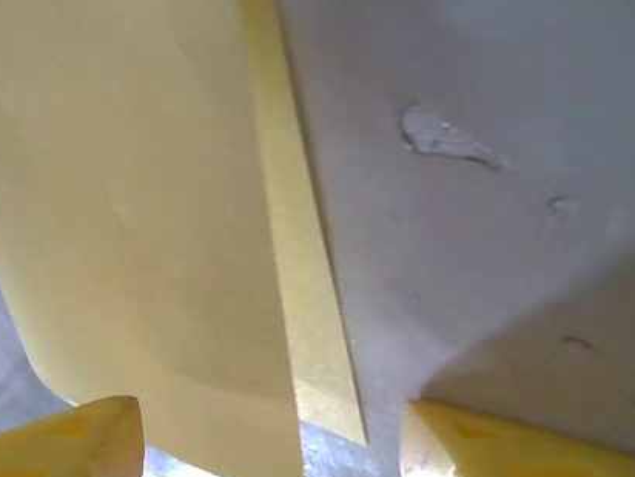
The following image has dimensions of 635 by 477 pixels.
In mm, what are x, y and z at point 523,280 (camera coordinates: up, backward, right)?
(-5, -71, 23)

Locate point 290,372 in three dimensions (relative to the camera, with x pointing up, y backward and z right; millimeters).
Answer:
(-24, -109, -5)

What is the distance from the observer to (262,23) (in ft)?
0.241

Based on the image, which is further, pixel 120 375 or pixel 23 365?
pixel 23 365

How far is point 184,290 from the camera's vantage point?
117 millimetres

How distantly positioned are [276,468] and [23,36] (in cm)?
10.0

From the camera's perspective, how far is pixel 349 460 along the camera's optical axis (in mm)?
112

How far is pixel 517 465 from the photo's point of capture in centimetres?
7.3

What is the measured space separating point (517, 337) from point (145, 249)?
72mm

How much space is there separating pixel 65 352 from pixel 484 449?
13.6 centimetres

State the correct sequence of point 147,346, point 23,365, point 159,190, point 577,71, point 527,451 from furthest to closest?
1. point 23,365
2. point 147,346
3. point 159,190
4. point 527,451
5. point 577,71

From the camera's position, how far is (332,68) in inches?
2.80

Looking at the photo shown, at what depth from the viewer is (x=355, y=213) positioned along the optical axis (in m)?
0.081

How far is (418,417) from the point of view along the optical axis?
0.089 metres

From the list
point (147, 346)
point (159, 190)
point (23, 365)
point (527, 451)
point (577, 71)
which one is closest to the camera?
point (577, 71)

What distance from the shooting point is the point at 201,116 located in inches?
3.51

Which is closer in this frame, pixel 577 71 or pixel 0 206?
pixel 577 71

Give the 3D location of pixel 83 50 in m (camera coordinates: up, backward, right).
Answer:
(0.032, -0.098, -0.039)

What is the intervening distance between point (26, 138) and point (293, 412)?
8.0cm

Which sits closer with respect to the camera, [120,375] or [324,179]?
[324,179]

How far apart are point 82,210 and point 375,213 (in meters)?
0.075

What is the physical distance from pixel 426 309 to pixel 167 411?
92mm

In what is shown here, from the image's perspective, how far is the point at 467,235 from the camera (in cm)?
7.2
